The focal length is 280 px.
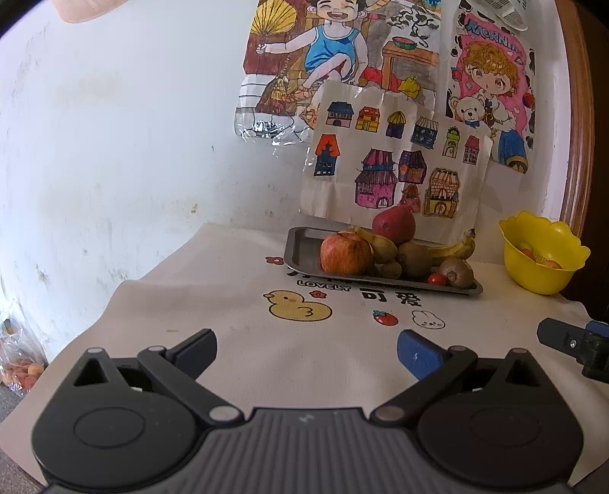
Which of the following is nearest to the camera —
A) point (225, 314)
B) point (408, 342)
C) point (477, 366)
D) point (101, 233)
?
point (477, 366)

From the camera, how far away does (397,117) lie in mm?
456

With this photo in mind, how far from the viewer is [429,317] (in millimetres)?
306

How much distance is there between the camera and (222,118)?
0.46 m

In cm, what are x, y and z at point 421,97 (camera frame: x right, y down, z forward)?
(22.1, -32.5, 44.6)

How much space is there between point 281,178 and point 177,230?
235 mm

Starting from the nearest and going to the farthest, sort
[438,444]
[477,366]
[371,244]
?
[438,444], [477,366], [371,244]

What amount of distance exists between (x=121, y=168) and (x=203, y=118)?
0.692 ft

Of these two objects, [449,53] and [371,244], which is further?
[449,53]

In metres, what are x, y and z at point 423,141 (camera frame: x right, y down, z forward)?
(0.225, -0.237, 0.476)

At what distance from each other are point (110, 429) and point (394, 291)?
0.36 metres

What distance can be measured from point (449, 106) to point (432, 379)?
576 millimetres

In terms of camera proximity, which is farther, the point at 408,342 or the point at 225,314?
the point at 225,314

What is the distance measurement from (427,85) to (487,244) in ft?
1.23

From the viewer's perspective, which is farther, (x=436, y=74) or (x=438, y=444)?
(x=436, y=74)

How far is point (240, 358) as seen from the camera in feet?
0.67

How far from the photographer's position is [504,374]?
66 mm

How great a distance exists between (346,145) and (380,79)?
15.4 cm

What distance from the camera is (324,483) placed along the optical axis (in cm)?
3.9

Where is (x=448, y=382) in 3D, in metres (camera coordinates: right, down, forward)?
(0.041, 0.035, 0.069)

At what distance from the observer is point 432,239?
1.778 feet

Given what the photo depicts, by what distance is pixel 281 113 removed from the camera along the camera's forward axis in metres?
0.46

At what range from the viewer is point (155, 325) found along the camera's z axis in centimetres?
21.7
